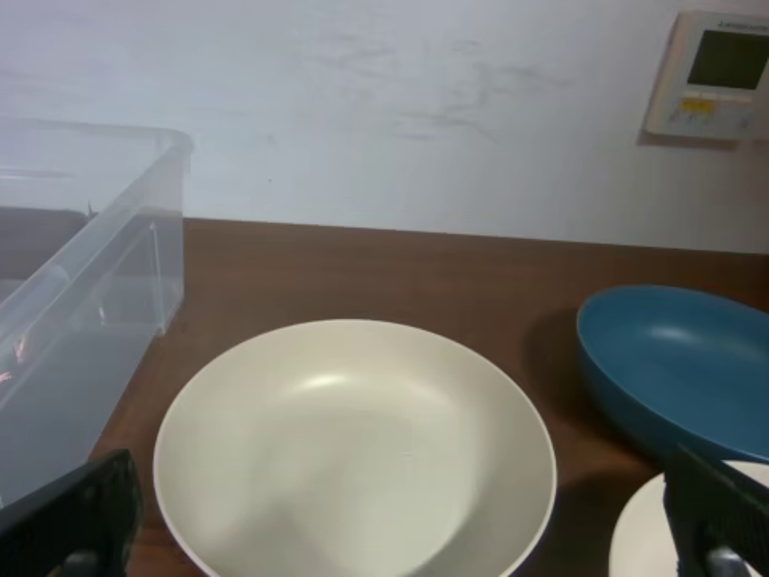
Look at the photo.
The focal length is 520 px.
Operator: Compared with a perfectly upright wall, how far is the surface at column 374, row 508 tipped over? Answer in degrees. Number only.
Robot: 89
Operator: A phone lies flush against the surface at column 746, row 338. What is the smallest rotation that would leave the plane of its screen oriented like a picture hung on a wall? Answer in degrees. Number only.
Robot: 21
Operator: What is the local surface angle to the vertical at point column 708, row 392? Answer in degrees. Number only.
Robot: 88
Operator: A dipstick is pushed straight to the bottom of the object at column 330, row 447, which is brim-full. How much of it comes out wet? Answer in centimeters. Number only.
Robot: 5.0
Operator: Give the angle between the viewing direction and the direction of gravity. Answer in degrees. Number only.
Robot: 60
